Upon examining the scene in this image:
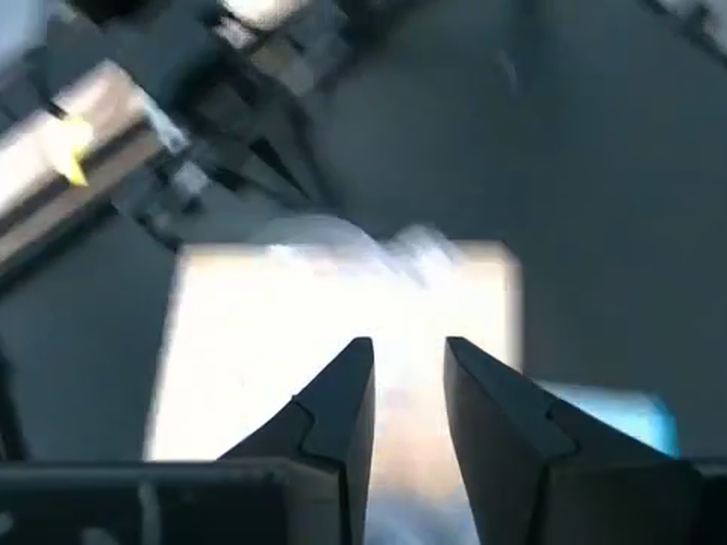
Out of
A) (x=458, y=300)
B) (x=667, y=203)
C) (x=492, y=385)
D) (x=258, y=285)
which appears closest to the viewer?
(x=492, y=385)

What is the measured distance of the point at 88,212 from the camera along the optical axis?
21.18 inches

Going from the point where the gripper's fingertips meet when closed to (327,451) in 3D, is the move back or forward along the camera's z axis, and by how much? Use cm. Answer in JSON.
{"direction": "back", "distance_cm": 5.0}

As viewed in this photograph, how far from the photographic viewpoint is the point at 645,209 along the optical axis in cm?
39.6

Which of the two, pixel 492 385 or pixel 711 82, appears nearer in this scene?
pixel 492 385

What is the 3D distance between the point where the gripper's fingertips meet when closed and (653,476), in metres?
0.070

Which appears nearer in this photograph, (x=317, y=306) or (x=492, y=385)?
(x=492, y=385)

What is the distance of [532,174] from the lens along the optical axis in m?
0.432

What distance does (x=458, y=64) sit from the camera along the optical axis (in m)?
0.491

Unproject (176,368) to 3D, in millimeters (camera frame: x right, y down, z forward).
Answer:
(-112, 58, 294)

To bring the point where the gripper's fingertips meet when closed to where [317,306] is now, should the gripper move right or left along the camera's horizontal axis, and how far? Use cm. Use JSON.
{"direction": "left", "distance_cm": 3.7}

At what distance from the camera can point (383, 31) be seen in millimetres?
531

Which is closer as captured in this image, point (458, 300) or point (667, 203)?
point (458, 300)

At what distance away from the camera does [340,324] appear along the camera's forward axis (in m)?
0.276

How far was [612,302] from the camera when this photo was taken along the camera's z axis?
380 millimetres

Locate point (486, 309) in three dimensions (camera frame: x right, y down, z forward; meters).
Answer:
(0.065, 0.020, 0.258)

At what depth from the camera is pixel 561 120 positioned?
442 mm

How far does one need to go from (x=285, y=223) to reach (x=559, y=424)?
28.4cm

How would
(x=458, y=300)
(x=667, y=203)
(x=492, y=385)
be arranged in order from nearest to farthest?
(x=492, y=385)
(x=458, y=300)
(x=667, y=203)

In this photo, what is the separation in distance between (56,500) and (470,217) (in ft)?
1.383

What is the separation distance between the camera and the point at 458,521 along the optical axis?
0.751ft

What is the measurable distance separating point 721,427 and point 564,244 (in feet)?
0.557

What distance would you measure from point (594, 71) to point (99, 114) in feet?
1.794

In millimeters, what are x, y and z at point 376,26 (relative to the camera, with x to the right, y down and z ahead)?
(14, -269, 536)

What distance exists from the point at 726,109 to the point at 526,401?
1.510 feet

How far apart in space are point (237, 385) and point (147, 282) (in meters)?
0.271

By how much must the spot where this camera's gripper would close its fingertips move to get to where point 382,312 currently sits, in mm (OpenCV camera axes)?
(0, 2, 163)
